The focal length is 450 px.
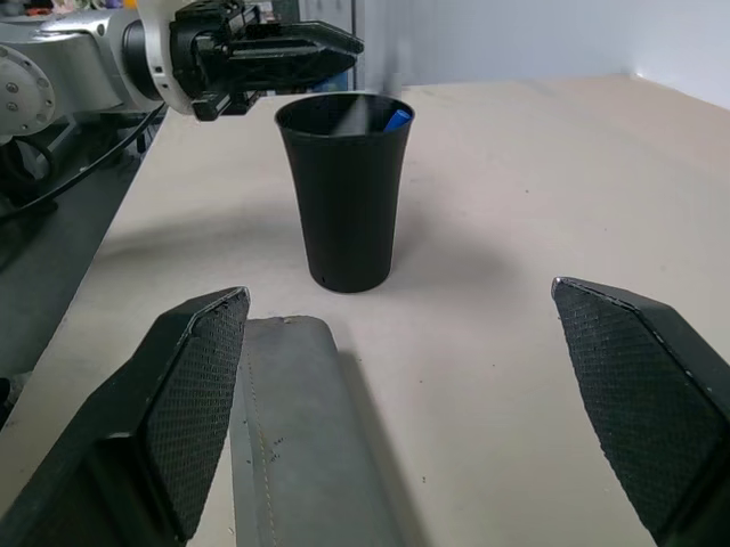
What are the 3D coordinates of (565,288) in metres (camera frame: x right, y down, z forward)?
(0.047, 0.004, 0.099)

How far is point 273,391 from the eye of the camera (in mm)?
205

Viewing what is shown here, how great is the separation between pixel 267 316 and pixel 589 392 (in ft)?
0.763

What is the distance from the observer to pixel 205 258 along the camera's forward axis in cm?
35.1

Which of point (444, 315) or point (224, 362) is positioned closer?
point (224, 362)

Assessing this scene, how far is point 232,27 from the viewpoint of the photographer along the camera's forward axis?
0.251 m

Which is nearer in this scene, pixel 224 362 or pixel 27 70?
pixel 224 362

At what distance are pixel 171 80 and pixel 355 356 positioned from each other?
19.2cm

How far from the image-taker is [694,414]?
0.060 meters

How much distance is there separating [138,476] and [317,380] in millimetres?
157

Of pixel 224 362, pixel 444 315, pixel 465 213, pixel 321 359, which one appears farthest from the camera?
pixel 465 213

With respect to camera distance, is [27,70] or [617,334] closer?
[617,334]

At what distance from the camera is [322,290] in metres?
0.316

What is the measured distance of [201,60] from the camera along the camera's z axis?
25.1 centimetres

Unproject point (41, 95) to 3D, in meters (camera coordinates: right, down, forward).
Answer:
(-0.182, -0.103, 0.261)

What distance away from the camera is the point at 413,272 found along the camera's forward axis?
0.328m

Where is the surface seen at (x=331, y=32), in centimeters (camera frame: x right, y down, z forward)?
(-1.2, -13.1, 24.3)

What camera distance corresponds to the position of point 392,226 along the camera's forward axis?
302 mm

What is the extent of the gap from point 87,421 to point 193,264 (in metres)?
0.299

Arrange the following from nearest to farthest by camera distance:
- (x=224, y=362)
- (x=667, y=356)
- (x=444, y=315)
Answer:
1. (x=667, y=356)
2. (x=224, y=362)
3. (x=444, y=315)

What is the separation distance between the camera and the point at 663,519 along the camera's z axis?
0.066 metres
